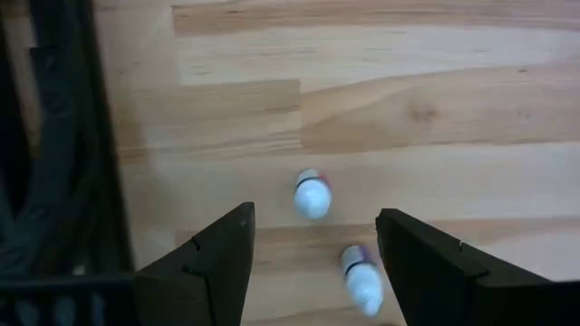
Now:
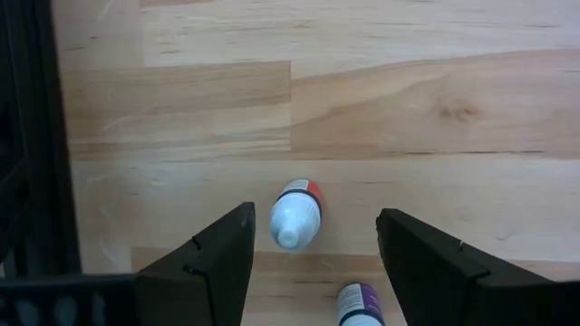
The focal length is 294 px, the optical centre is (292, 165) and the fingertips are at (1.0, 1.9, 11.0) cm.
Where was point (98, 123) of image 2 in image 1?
[141, 132]
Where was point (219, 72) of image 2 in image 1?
[242, 89]
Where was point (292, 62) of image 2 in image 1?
[300, 80]
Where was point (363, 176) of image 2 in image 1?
[358, 164]
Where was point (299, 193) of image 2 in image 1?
[314, 180]
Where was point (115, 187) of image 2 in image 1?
[157, 183]
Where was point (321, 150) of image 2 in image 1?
[325, 146]
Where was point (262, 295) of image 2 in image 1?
[280, 259]
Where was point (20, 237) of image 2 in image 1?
[94, 236]
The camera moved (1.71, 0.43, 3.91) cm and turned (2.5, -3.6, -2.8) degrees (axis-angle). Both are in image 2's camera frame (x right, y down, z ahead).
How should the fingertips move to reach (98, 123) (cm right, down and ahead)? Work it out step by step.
Same point in image 1: (141, 132)
Lens distortion: small
Corrected for the turn = (141, 132) rotated by (-2.5, 3.6, 2.8) degrees = (166, 139)
Disparity in x = 166 - 98 = 68 px
Pixels from centre = 166 - 292 = -126 px
Depth = (focal length * move right - pixels from centre * move ahead) / disparity = (294 * 1.71 - (-126) * 3.91) / 68 = (502.74 - (-492.66)) / 68 = 995.4 / 68 = 14.6 cm
Right of the camera ~ -9.8 cm
Down from the camera ~ -2.1 cm
Offset = (right, down, depth) - fingertips = (-9.8, -2.1, 14.6) - (1.0, 1.9, 11.0) = (-10.8, -4.0, 3.6) cm
Between the fingers? no
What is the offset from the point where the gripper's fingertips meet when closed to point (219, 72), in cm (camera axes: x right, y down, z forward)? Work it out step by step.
Same point in image 1: (242, 89)
Lens distortion: small
Corrected for the turn = (242, 89) rotated by (-2.5, 3.6, 2.8) degrees = (265, 101)
Disparity in x = 265 - 219 = 46 px
Pixels from centre = 265 - 292 = -27 px
Depth = (focal length * move right - pixels from centre * move ahead) / disparity = (294 * 1.71 - (-27) * 3.91) / 46 = (502.74 - (-105.57)) / 46 = 608.31 / 46 = 13.2 cm
Right of the camera = (x - centre x) * depth / focal length = (219 - 292) * 13.2 / 294 = -3.3 cm
Down from the camera = (y - centre y) * depth / focal length = (72 - 165) * 13.2 / 294 = -4.2 cm
Offset = (right, down, depth) - fingertips = (-3.3, -4.2, 13.2) - (1.0, 1.9, 11.0) = (-4.3, -6.1, 2.2) cm
Between the fingers? no
